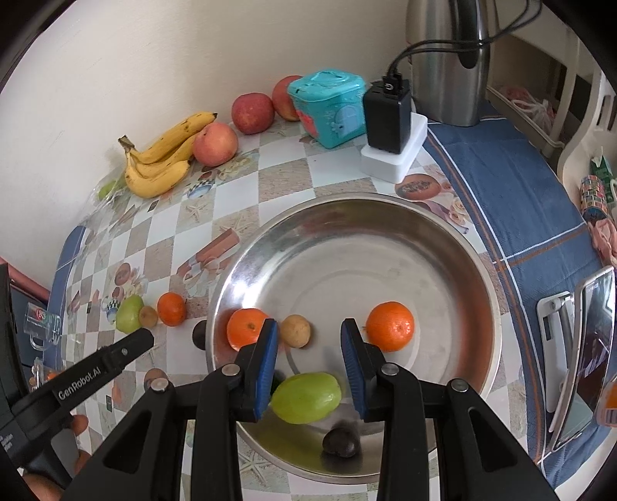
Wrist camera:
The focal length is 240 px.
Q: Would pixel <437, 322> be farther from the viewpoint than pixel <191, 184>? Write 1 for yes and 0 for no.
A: 0
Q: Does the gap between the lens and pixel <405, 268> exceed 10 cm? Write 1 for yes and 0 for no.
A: 1
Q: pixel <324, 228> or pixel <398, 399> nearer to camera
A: pixel <398, 399>
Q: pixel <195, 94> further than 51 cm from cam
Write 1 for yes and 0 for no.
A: 0
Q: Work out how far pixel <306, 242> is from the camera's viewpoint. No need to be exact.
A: 22 cm
